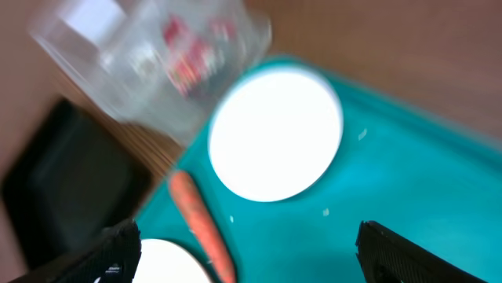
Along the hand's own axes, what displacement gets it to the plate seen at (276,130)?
0.028 m to the right, 0.029 m down, 0.174 m forward
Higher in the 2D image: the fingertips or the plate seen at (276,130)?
the plate seen at (276,130)
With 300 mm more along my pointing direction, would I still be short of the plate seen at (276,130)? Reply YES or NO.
NO
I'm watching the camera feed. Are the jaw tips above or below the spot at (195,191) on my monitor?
below
